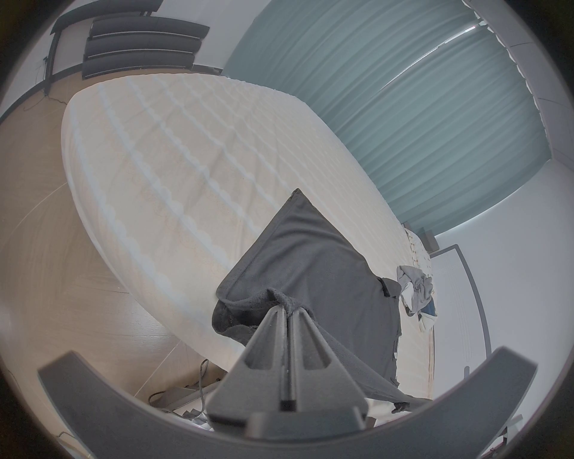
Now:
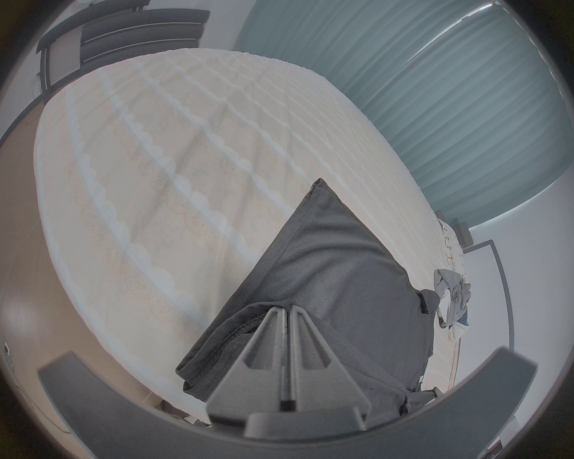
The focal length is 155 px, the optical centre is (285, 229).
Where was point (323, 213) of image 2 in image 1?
[299, 211]
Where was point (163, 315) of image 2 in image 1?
[204, 259]
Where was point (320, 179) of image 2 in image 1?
[298, 189]
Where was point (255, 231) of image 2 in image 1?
[258, 217]
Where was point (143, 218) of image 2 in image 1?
[191, 200]
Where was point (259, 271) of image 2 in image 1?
[261, 239]
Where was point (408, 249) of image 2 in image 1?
[368, 245]
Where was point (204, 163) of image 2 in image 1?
[226, 172]
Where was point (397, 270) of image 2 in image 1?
[356, 256]
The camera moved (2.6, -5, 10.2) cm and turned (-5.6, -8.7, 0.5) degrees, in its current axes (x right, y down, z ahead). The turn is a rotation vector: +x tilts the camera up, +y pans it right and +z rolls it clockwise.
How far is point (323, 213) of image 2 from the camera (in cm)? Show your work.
Match in image 1: (299, 211)
Lens distortion: small
Corrected for the turn = (299, 211) rotated by (5.6, 8.7, -0.5) degrees = (323, 194)
Disparity in y = 194 - 213 = -19 px
Pixels from centre = 194 - 229 = -35 px
Depth = (focal length × move down - pixels from centre × move ahead) / disparity = (155 × (-5) - (-35) × 10.2) / (-19) = (-775 - (-357)) / (-19) = -418 / (-19) = 22.0 cm
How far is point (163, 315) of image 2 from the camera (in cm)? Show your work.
Match in image 1: (204, 259)
Lens distortion: too large to triangulate
Depth by eye ≈ 9.7 cm
